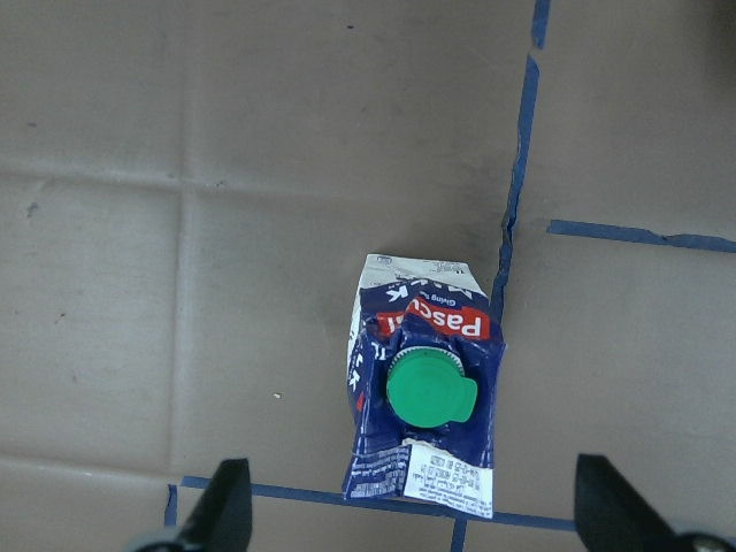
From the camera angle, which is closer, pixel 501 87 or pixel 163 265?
pixel 501 87

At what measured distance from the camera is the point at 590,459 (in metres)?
0.14

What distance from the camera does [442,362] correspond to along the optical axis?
0.687 feet

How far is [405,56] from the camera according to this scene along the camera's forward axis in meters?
0.36

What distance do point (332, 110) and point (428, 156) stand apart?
0.07 m

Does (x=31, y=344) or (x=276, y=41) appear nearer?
(x=276, y=41)

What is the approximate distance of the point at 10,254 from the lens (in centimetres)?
40.1

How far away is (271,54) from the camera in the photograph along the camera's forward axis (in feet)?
1.20

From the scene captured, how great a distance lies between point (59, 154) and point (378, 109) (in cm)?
23.3

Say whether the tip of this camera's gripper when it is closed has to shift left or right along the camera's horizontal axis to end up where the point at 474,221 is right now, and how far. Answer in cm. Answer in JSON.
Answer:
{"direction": "right", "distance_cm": 6.3}

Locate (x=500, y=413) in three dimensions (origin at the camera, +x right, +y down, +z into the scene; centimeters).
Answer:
(10.2, 10.5, 41.3)

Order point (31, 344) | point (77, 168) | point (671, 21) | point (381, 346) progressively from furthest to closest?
1. point (31, 344)
2. point (77, 168)
3. point (671, 21)
4. point (381, 346)

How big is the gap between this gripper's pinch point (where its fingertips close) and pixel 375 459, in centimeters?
6.3

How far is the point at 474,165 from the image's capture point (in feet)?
1.24

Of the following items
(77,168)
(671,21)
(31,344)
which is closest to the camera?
(671,21)

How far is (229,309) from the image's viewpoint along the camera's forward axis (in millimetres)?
404

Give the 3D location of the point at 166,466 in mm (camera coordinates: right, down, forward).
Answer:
(-165, 153, 433)

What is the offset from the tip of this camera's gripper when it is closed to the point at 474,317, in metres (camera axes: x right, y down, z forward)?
(0.034, -0.040, 0.075)

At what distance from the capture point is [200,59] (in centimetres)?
36.9

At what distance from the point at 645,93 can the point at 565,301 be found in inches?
6.03

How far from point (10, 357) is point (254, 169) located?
0.809 feet

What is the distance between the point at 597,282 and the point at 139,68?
0.36 m

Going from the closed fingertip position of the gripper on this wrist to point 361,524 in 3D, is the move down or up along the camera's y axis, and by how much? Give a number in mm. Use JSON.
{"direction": "down", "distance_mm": 146}

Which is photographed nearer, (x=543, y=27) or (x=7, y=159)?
(x=543, y=27)

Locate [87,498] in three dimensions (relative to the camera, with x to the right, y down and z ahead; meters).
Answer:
(-0.234, 0.183, 0.441)

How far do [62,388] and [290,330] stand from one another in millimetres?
190

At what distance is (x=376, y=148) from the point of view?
377 mm
